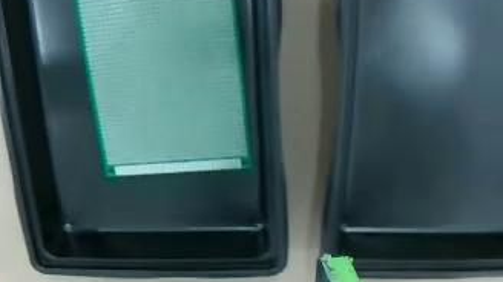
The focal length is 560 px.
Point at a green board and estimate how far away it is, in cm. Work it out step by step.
Location: (158, 22)
Edge pixels: (88, 70), (240, 50)
Span in the image = sqrt((240 - 88)^2 + (70 - 50)^2) = 153 px
Actual span: about 7.8 cm
Distance from the camera = focal length * actual span / span in the image = 560 * 7.8 / 153 = 28.5 cm
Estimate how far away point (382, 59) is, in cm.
25.8
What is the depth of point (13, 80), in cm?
26.2
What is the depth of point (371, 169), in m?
0.28
